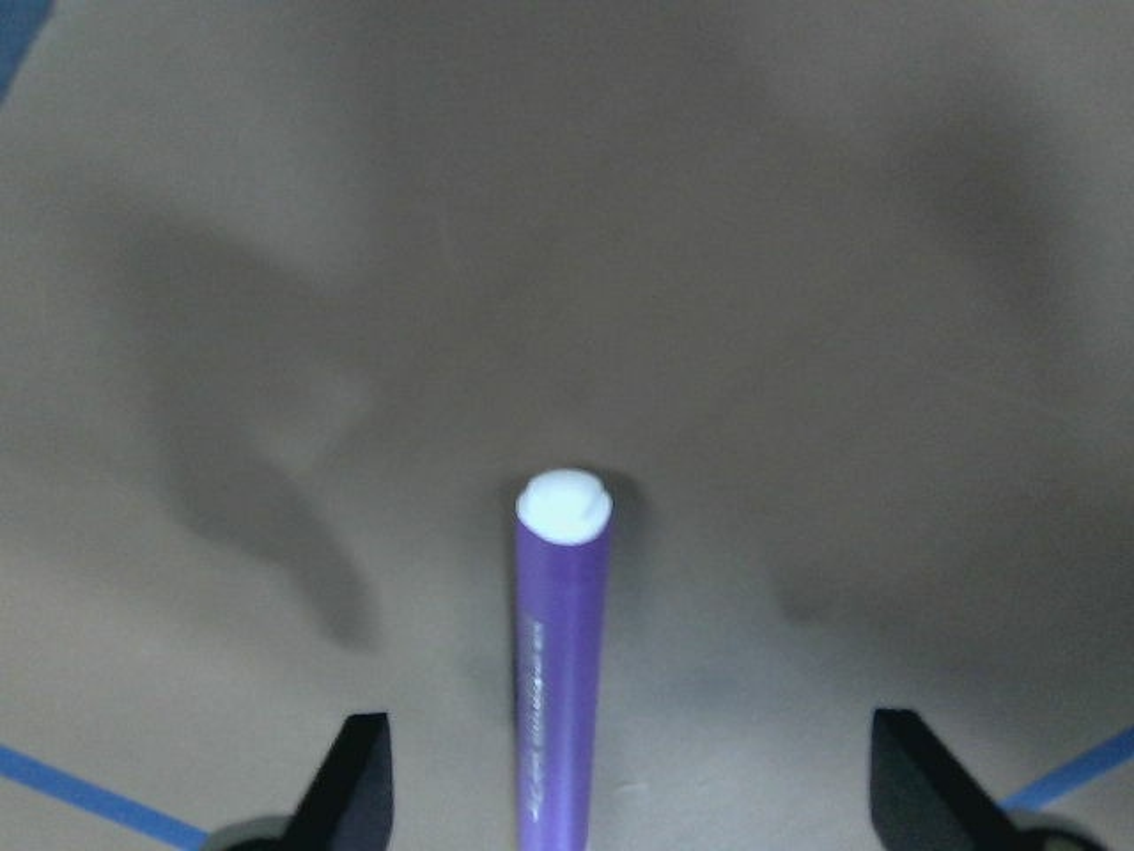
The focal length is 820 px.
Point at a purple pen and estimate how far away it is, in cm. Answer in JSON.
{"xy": [564, 506], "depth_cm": 13.2}
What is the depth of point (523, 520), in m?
0.133
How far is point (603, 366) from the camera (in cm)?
12.7
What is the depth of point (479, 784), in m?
0.179
